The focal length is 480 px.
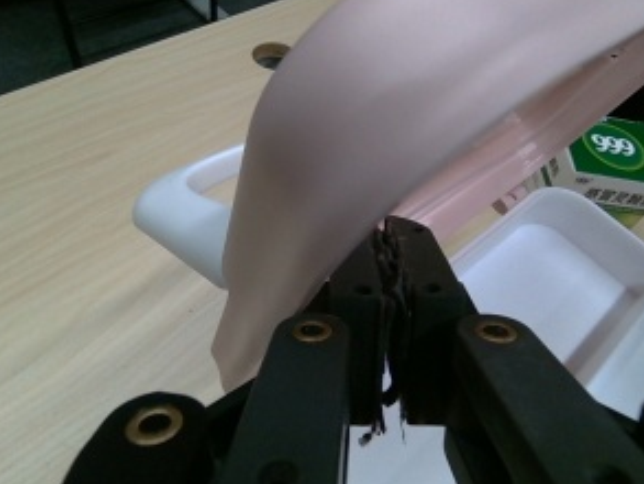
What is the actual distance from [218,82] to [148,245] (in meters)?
0.200

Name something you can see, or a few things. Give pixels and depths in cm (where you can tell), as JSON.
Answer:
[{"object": "carton", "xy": [625, 161], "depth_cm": 37.4}, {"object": "pink lid", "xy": [442, 102]}]

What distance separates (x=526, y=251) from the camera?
0.878ft

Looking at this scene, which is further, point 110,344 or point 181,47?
point 181,47

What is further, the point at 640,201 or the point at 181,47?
the point at 181,47

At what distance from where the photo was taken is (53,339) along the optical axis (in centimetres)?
31.1

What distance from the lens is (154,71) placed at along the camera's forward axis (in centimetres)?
47.3

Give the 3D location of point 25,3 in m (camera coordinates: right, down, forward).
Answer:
(-0.944, -0.760, 1.523)

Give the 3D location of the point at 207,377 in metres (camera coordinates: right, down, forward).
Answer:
(-0.073, 0.086, 0.309)

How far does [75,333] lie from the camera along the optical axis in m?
0.315

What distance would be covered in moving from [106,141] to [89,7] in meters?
1.443

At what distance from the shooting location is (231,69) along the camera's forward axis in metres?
0.490

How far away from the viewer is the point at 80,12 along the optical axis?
1530 millimetres

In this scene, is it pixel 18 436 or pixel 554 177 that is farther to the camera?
pixel 554 177

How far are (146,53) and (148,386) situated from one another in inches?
13.50

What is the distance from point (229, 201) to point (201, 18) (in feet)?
4.701

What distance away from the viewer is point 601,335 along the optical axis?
0.790 ft

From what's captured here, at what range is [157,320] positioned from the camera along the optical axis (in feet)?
1.074
